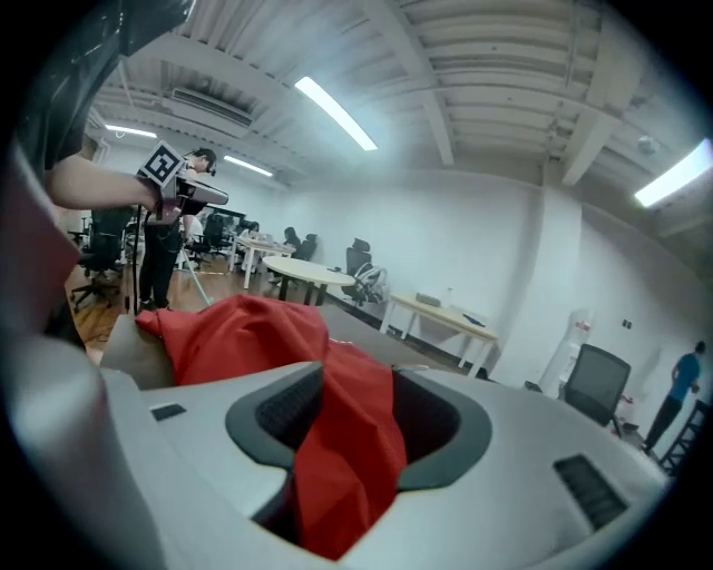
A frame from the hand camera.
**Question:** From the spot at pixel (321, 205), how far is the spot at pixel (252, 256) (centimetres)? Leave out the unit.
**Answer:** 197.8

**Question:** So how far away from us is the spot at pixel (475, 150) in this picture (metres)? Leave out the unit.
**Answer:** 1.770

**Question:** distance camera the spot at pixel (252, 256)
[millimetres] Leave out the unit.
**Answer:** 2516

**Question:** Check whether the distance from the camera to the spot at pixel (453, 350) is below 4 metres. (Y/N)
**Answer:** Y.

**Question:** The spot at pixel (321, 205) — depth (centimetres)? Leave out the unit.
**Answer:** 365.3

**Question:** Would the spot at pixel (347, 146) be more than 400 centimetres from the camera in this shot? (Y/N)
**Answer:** N.

